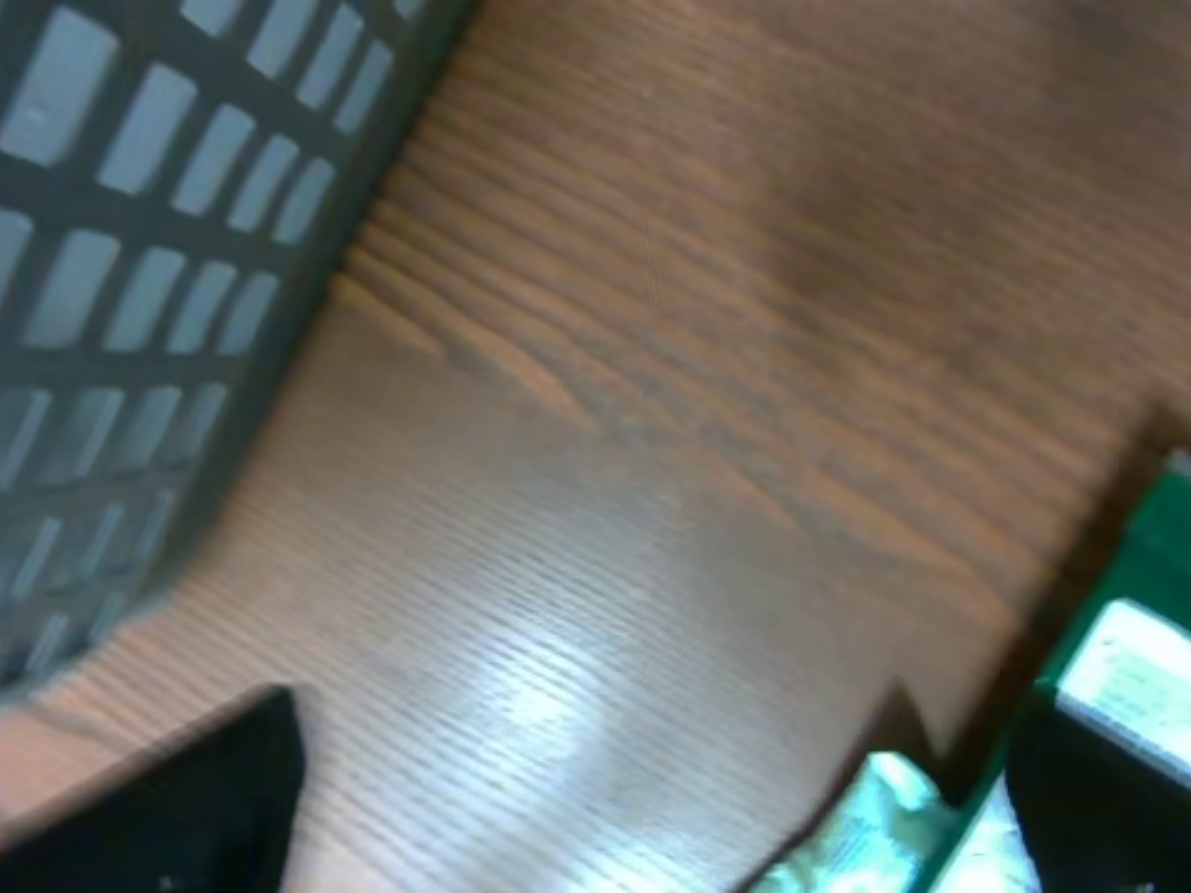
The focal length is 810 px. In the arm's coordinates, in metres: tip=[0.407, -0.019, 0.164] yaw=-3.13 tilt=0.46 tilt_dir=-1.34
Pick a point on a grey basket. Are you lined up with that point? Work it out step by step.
Grey basket: pixel (122, 152)
Where the gripper would land: (702, 545)
Gap right in the image: about -0.109 m
Gap up in the image: about 0.090 m
Image right, in the arm's axes = (cos(yaw), sin(yaw)) = (cos(-3.13), sin(-3.13)) = (-1.000, -0.012)
Image up, in the arm's axes = (-sin(yaw), cos(yaw)) = (0.012, -1.000)
Move = gap right * image right + gap up * image up = -0.109 * (-1.000, -0.012) + 0.090 * (0.012, -1.000) = (0.110, -0.089) m
Goal = tip + move = (0.407, -0.019) + (0.110, -0.089) = (0.517, -0.108) m
Length of the move = sqrt(0.110^2 + (-0.089)^2) = 0.141 m
Lined up (within 0.02 m)? 0.141 >= 0.02, so no
